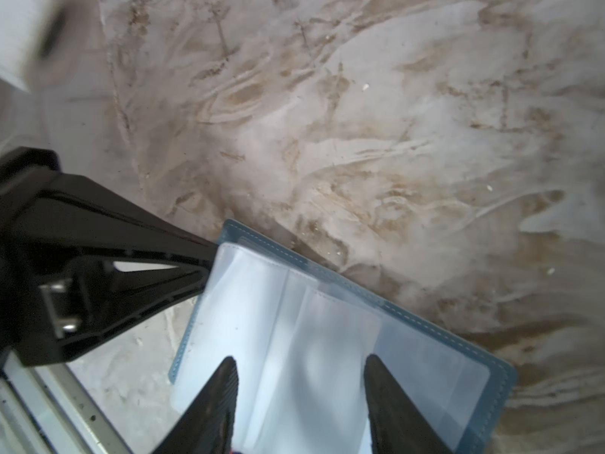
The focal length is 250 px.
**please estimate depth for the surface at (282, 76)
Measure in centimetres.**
15.0

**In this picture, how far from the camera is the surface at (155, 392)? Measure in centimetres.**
17.1

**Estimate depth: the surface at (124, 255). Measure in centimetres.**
10.2

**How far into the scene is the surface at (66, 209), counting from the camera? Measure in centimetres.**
9.6

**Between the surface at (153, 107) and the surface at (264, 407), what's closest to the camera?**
surface at (264, 407)

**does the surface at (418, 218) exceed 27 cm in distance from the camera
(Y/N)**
N

